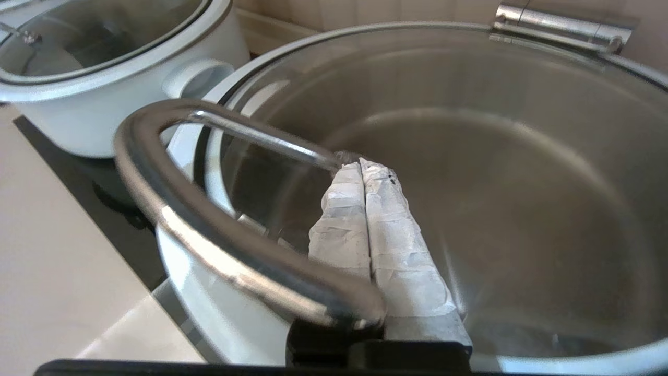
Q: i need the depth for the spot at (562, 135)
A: Its depth is about 278 mm.
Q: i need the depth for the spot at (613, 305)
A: Its depth is about 206 mm.
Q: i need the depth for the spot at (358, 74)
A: Its depth is about 312 mm.
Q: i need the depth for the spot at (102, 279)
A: Its depth is about 338 mm.
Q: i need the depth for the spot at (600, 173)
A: Its depth is about 254 mm.
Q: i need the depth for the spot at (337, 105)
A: Its depth is about 310 mm.
